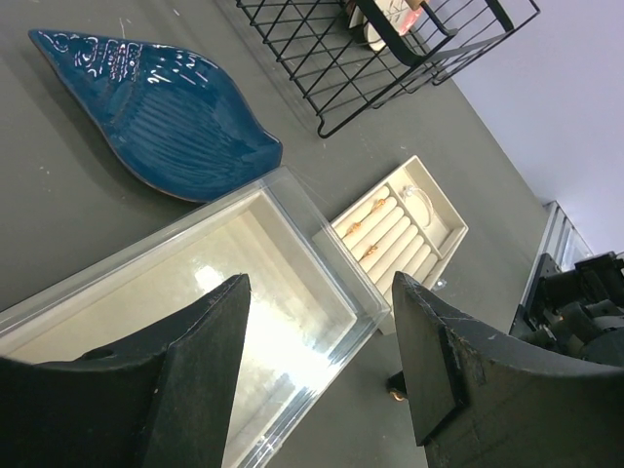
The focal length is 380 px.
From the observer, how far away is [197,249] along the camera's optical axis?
27.1 cm

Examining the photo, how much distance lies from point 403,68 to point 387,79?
6.9 centimetres

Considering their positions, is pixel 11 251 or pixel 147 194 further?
pixel 147 194

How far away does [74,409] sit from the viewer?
0.050 metres

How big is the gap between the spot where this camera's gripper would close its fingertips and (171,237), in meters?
0.130

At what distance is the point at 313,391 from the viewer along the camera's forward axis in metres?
0.252

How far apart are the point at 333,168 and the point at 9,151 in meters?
0.315

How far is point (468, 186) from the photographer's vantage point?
657mm

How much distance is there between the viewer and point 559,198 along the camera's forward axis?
0.862 m

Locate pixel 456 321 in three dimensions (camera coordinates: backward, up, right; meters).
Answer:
(-0.096, -0.022, 0.035)

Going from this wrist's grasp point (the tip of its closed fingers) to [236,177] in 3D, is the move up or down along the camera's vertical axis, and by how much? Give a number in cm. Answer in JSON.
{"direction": "up", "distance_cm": 7.2}

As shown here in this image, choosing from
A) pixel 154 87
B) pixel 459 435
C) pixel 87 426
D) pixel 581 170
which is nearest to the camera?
pixel 87 426

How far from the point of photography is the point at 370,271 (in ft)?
1.381

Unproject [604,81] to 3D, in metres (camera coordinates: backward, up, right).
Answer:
(-0.705, 0.287, 0.537)

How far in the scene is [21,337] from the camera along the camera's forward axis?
0.183 metres

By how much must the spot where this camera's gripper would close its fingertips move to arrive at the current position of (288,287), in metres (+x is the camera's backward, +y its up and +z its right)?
(-0.161, -0.023, -0.024)

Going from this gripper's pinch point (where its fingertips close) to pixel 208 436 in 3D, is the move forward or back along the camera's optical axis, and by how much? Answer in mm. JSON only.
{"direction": "back", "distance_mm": 52}

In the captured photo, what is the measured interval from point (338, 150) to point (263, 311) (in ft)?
0.886

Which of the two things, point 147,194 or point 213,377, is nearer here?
point 213,377

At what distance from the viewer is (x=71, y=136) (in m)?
0.302

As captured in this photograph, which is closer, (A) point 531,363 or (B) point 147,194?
(A) point 531,363

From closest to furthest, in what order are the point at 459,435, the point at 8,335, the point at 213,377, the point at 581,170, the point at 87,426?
1. the point at 87,426
2. the point at 459,435
3. the point at 213,377
4. the point at 8,335
5. the point at 581,170

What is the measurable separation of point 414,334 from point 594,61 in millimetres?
835

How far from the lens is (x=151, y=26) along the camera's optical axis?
15.36 inches

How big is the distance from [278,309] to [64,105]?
0.240m

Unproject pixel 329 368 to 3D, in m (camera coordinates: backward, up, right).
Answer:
(-0.269, -0.094, 0.008)

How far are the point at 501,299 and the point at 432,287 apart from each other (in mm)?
204
